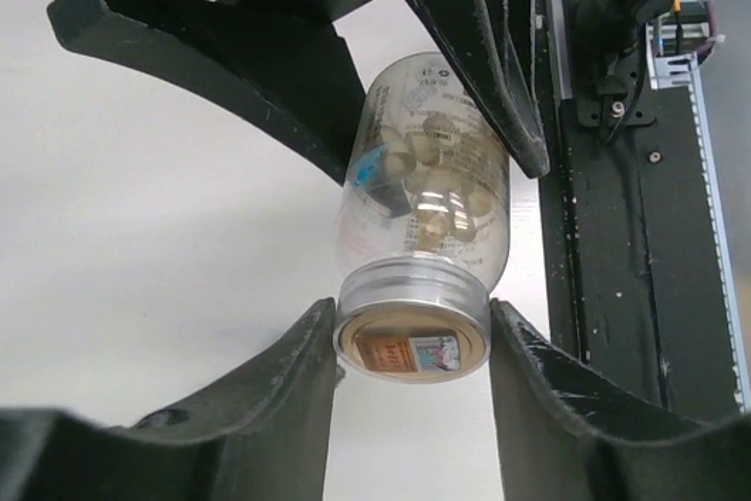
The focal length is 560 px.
(1) Width across the bottle @ (424,205), please.
Solution: around 5.0 cm
(2) How long is the bottle @ (424,205), measured along its longest visible side?
Solution: around 10.3 cm
